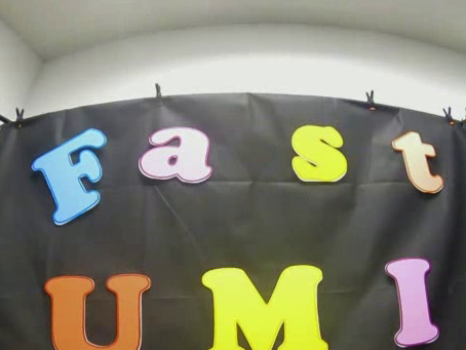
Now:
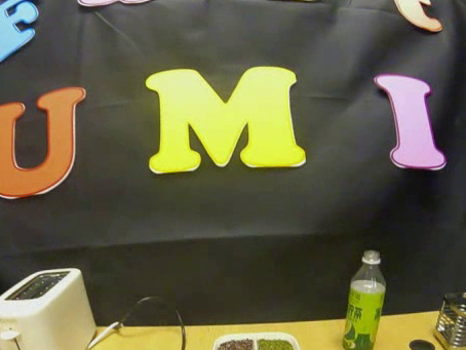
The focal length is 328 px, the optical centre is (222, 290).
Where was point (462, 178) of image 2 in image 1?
[453, 337]
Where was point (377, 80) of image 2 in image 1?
[387, 268]
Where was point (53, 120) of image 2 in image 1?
[122, 304]
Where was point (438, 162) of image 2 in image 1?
[433, 336]
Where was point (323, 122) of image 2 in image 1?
[343, 316]
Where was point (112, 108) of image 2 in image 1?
[173, 301]
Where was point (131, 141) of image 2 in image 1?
[190, 334]
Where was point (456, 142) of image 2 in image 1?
[448, 308]
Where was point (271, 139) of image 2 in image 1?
[302, 335]
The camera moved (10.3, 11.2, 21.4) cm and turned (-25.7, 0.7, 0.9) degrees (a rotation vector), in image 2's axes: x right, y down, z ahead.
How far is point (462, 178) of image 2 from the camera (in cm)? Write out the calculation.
In image 1: (453, 337)
Lens distortion: too large to triangulate
Depth ≈ 65.1 cm
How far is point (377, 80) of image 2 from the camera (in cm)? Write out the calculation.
In image 1: (387, 268)
Lens distortion: too large to triangulate
Depth ≈ 57.4 cm
